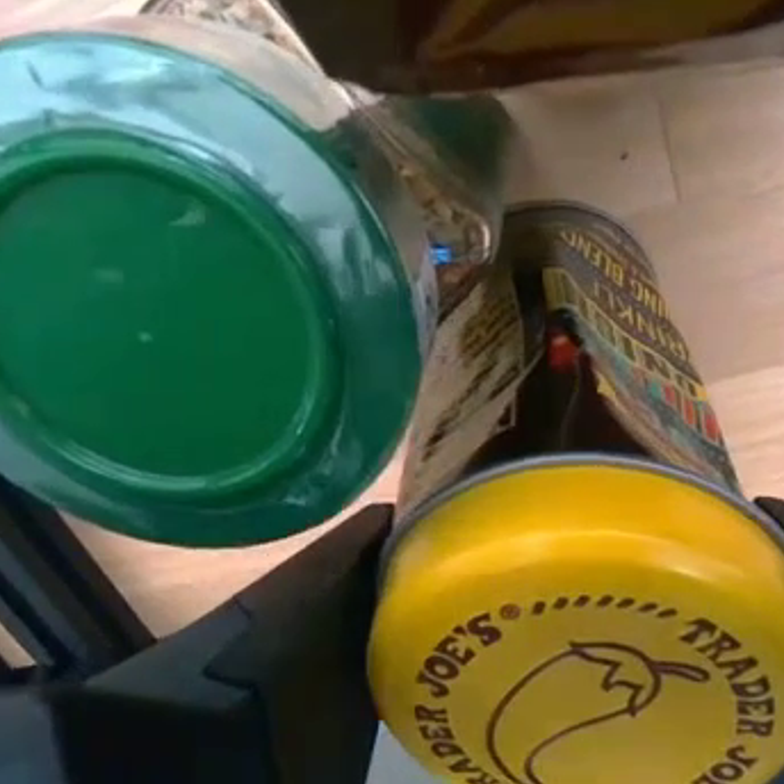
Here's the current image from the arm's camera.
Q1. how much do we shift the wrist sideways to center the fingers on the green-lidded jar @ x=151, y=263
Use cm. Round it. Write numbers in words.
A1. left four centimetres

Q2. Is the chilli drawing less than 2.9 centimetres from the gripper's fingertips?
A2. no

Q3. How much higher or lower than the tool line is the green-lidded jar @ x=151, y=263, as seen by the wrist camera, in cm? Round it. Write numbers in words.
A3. up five centimetres

